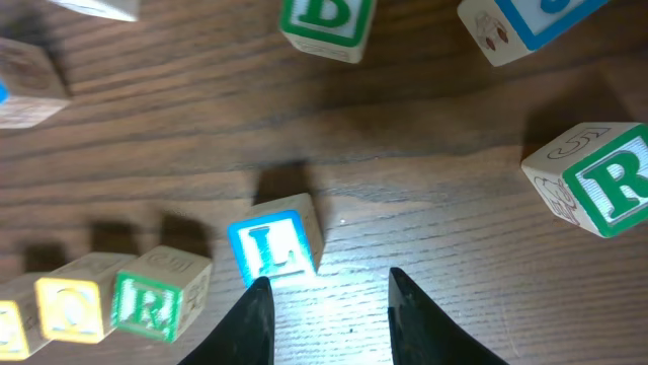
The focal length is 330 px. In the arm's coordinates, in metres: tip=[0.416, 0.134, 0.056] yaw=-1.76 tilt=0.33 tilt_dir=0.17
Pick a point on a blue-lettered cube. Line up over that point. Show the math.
Blue-lettered cube: pixel (275, 238)
Where the gripper would land: (337, 238)
Offset right in the picture ≈ -0.022 m
Offset up in the picture ≈ 0.009 m
Picture right, in the arm's axes = (cos(yaw), sin(yaw)) = (cos(-1.76), sin(-1.76)) = (-0.188, -0.982)
Picture up, in the arm's axes = (-sin(yaw), cos(yaw)) = (0.982, -0.188)
Move = offset right × picture right + offset up × picture up = -0.022 × (-0.188, -0.982) + 0.009 × (0.982, -0.188) = (0.013, 0.020) m
New position = tip + move = (0.416, 0.134) + (0.013, 0.020) = (0.429, 0.154) m
Length of the move = √(0.013² + 0.020²) = 0.024 m
Lined up to begin with (within 0.02 m)? 0.024 ≥ 0.02, so no
